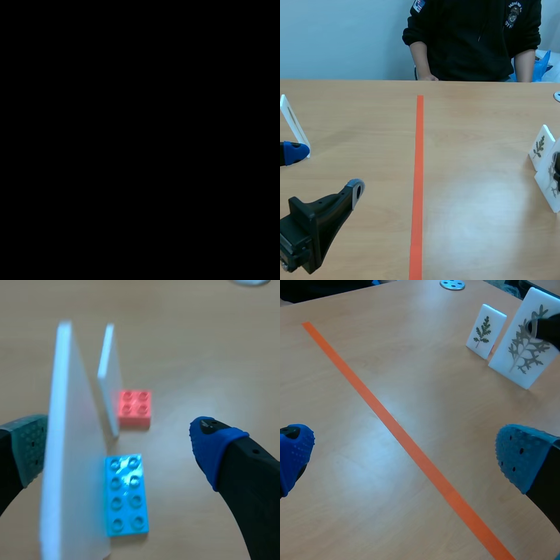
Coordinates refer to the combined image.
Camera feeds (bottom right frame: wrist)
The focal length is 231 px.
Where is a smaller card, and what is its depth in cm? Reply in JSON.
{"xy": [484, 331], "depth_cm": 45.4}
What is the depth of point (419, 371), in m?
0.426
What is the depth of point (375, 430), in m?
0.345
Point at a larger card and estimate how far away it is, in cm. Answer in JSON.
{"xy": [525, 340], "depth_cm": 39.1}
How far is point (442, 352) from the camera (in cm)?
46.4
